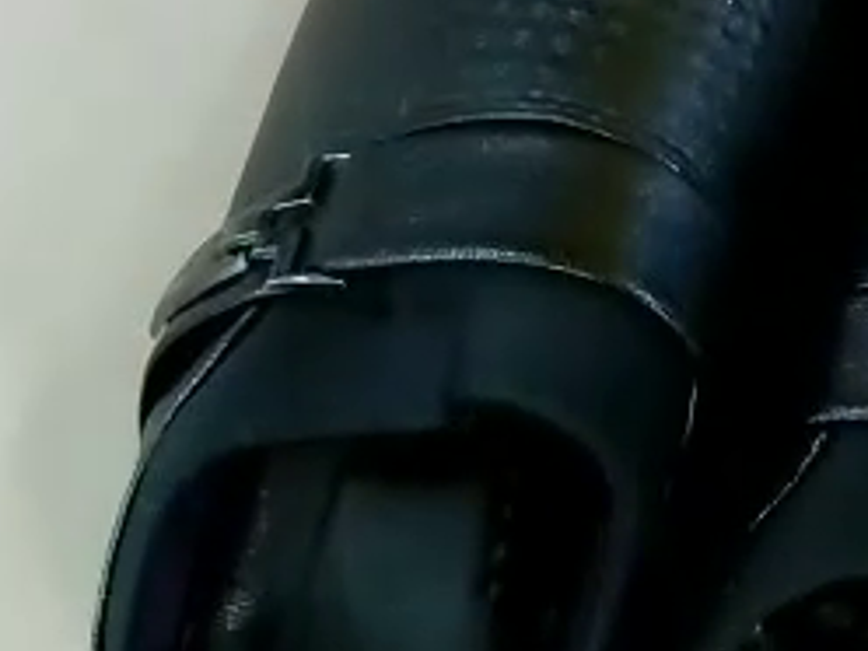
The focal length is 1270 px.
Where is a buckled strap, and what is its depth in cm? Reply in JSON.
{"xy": [558, 201], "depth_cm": 15.3}
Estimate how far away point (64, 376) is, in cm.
24.6
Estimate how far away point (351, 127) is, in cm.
17.1
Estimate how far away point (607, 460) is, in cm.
14.4
